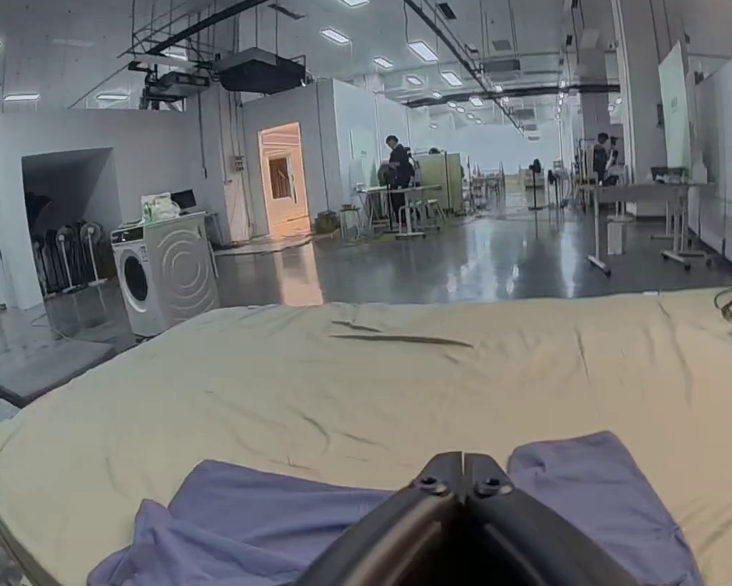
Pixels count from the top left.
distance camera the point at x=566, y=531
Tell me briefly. Depth: 0.2 ft.
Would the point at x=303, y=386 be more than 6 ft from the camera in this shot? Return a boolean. false
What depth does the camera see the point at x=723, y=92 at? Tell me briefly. Depth: 7.2 ft.
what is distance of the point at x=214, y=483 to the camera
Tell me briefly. 1.8 ft.
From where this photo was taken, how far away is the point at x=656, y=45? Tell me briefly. 13.5 ft, roughly.
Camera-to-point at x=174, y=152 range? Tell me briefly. It's 24.1 ft away.
